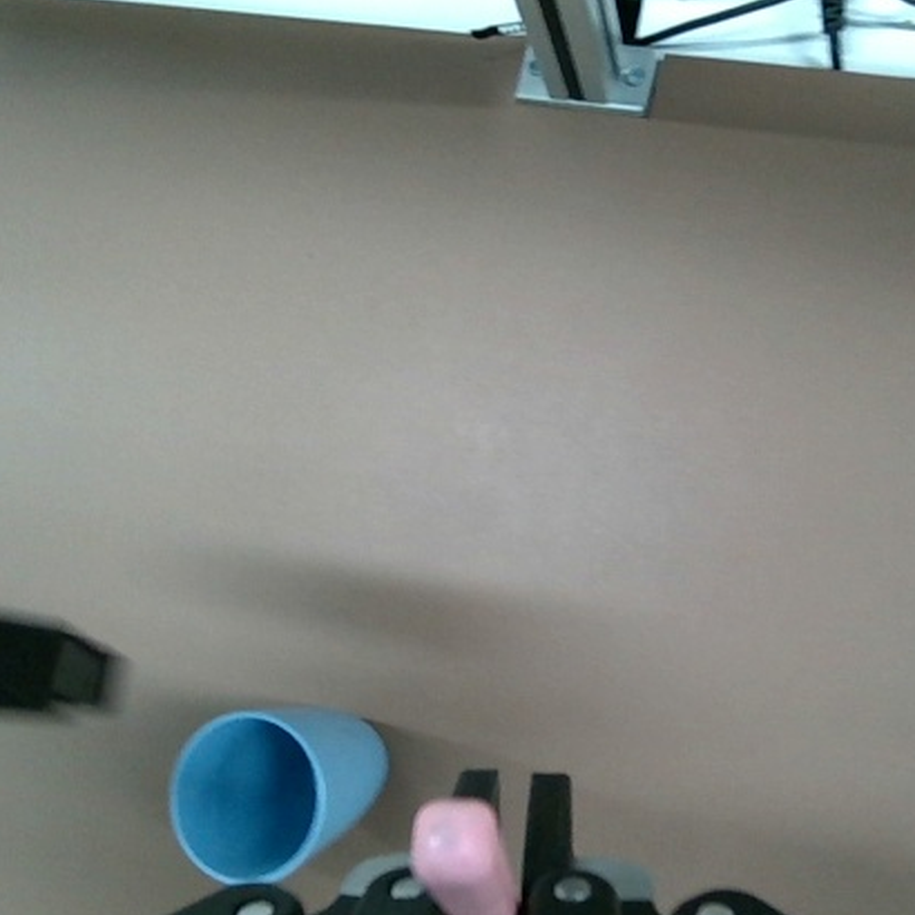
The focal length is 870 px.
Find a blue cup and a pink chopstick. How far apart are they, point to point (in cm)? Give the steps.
Blue cup: at (271, 795), depth ≈ 47.1 cm
Pink chopstick: at (460, 862), depth ≈ 11.0 cm
Difference across the image ≈ 18.8 cm
Depth difference = 47.1 − 11.0 = 36.1 cm
Straight-line distance = √(difference across the image² + depth difference²) = √(18.8² + 36.1²) = 40.7 cm
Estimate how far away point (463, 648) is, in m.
0.496
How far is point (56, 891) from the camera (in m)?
0.527
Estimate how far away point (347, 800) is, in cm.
43.1
